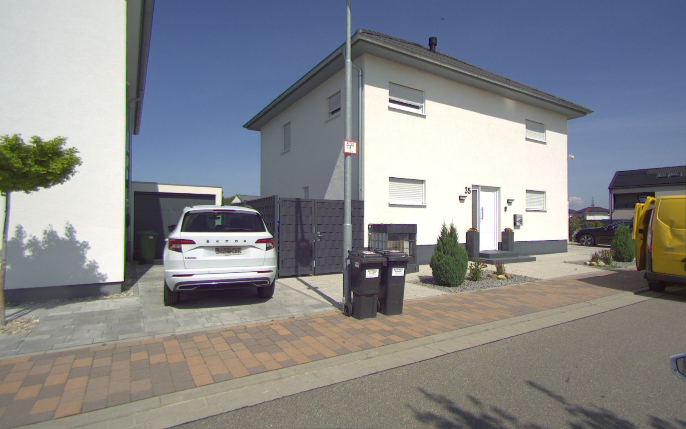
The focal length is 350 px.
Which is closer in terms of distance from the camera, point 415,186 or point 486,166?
point 415,186

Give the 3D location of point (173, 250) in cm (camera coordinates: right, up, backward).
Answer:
(-255, -48, -520)

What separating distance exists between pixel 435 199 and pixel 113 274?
28.3 ft

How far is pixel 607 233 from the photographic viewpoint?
12770 millimetres

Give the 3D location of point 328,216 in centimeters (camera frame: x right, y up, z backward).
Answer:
(-45, 1, -912)

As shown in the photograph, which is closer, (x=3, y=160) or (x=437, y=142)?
(x=3, y=160)

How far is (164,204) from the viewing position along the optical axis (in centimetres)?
1218

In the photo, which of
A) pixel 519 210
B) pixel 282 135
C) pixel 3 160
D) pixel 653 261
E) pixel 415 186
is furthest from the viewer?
pixel 282 135

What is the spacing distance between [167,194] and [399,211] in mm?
8029

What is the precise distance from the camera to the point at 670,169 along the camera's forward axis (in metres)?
49.3

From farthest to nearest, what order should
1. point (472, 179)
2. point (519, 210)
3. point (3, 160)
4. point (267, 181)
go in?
point (267, 181)
point (519, 210)
point (472, 179)
point (3, 160)

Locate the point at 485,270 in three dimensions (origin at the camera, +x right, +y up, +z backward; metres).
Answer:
(3.66, -1.34, -9.24)

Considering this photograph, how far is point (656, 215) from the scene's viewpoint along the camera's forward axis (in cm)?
708

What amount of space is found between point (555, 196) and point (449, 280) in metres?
9.86

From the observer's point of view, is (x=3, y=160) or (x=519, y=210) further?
(x=519, y=210)

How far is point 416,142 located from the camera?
34.9 feet

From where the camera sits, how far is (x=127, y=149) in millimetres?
11416

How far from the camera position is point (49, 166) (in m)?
4.50

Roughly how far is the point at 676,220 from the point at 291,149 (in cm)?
1121

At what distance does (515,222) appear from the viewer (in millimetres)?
13287

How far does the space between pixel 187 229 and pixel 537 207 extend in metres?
13.5

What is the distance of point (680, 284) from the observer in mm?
8083

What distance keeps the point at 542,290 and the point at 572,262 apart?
486 centimetres
